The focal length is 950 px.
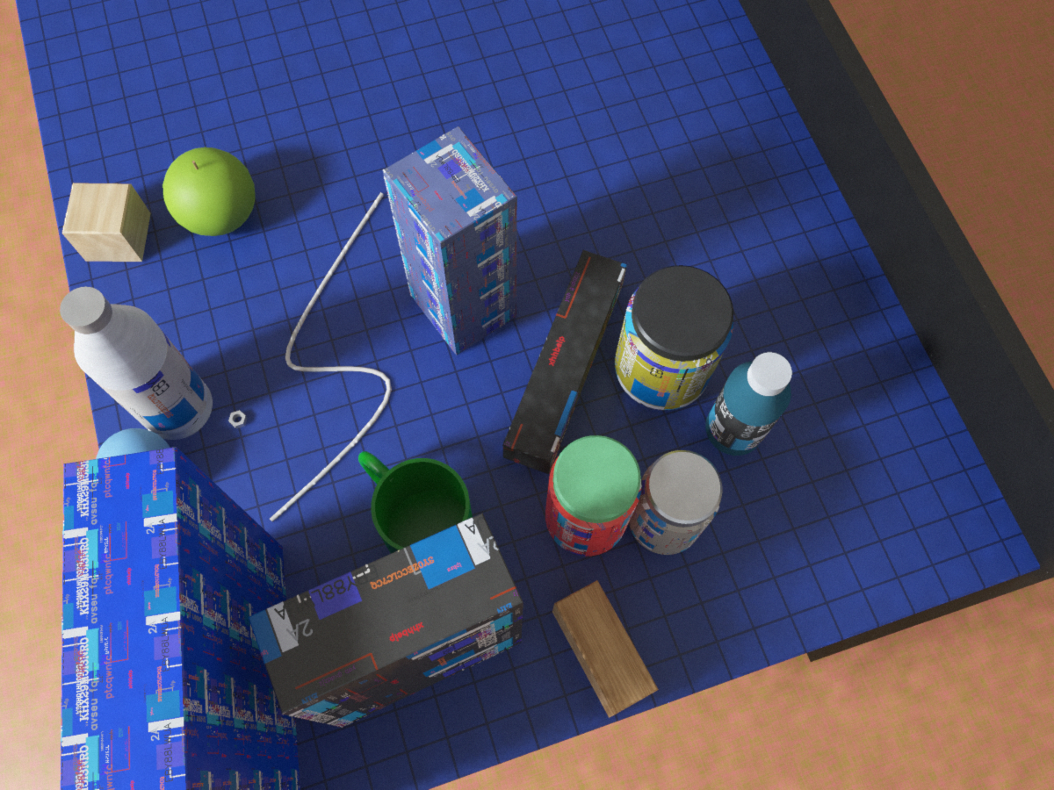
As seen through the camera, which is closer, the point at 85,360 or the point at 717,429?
the point at 85,360

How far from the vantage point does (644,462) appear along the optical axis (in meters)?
0.81

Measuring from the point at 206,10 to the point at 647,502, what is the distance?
698 mm

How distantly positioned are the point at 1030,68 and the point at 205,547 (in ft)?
6.04

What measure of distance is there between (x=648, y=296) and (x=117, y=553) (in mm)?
421

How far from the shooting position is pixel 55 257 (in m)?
1.64

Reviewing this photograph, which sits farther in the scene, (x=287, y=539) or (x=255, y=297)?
(x=255, y=297)

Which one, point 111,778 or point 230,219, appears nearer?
point 111,778

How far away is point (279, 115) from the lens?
941mm

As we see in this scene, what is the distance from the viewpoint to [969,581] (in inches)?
30.76

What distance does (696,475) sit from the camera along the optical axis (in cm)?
70.2

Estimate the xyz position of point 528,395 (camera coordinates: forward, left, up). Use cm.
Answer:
(79.7, -0.1, 0.0)

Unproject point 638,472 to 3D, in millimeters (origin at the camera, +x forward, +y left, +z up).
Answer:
(686, -81, -56)

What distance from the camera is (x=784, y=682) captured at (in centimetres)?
140.1

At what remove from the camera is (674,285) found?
2.444ft

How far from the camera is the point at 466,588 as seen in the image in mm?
572

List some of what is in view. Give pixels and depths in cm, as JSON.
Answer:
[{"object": "bottle", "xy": [136, 364], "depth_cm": 69.1}]

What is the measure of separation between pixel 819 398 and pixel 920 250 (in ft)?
0.49
